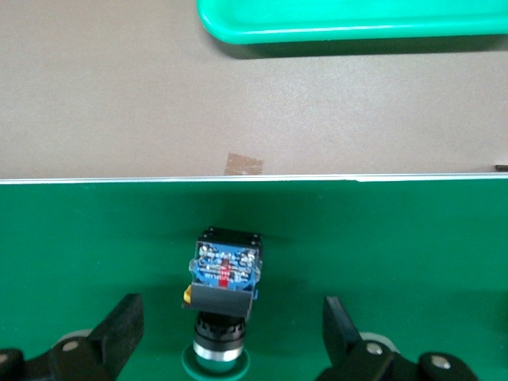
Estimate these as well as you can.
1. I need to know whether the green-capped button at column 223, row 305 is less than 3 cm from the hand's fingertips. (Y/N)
Y
